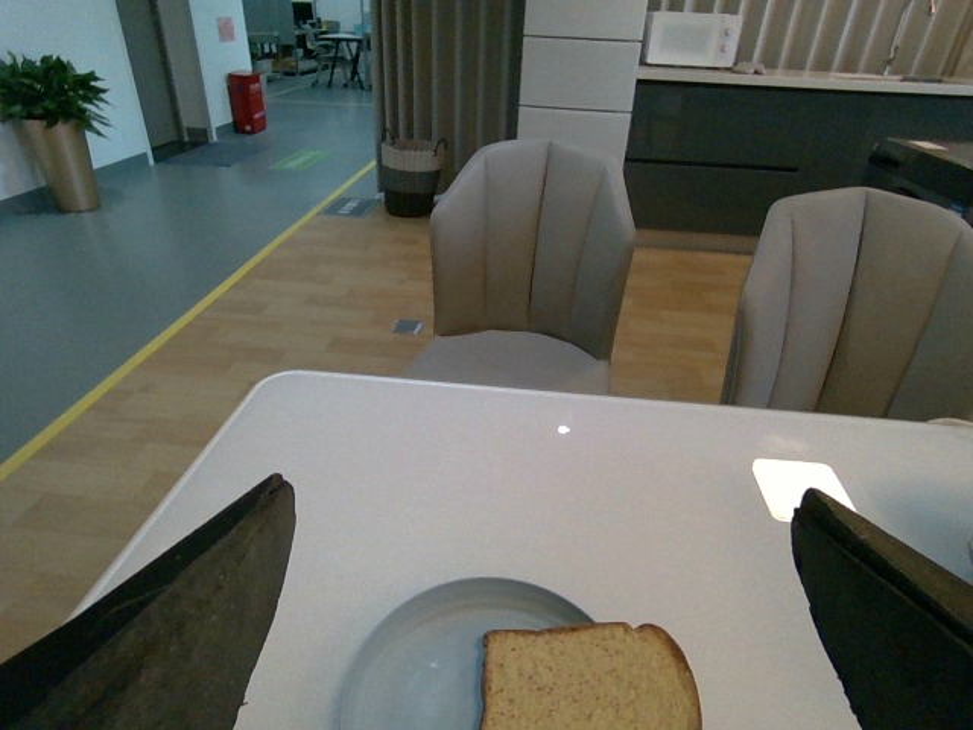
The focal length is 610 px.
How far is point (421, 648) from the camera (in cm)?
45.5
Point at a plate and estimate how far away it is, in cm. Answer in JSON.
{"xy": [417, 669], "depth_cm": 44.1}
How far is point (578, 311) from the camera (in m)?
1.297
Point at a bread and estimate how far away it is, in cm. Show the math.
Position in the image: (593, 676)
Edges: (484, 676), (692, 676)
Apparent size = 692 − 484 = 208 px
Real size ≈ 13.9 cm
Depth = focal length × real size ÷ apparent size = 610 × 13.9 ÷ 208 = 40.8 cm
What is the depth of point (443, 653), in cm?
45.3
